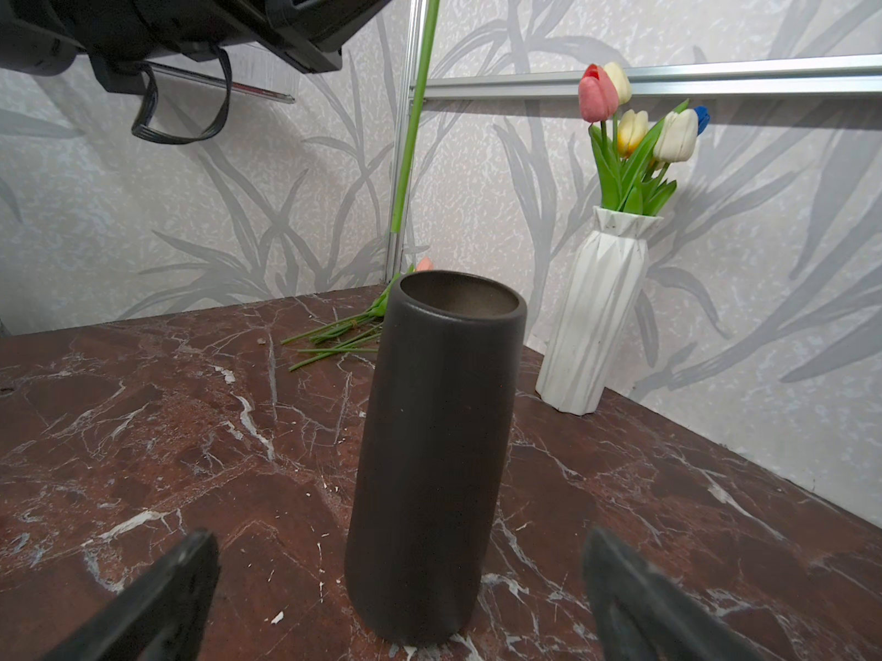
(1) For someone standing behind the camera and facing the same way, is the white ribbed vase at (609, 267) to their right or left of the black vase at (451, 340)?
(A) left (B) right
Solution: B
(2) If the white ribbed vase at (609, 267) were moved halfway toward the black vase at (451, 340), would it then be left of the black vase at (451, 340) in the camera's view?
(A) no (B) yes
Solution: A
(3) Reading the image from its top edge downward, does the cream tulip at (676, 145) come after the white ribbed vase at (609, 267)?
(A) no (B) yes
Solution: A
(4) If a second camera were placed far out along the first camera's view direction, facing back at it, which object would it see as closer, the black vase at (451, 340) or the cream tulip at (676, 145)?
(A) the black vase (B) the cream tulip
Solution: B
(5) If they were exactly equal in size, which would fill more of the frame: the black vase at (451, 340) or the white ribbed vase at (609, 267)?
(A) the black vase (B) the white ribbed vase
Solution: A
